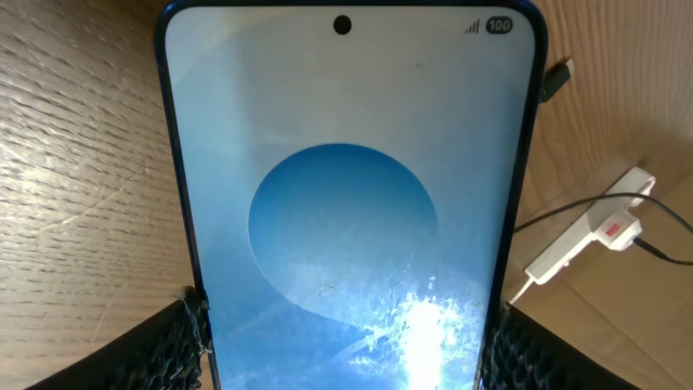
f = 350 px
Centering the claw on the phone seen at column 350, row 104 means moving it 0.1 centimetres to the right and 5.7 centimetres up.
By my estimate, the phone seen at column 350, row 104 is 7.3 centimetres from the camera.
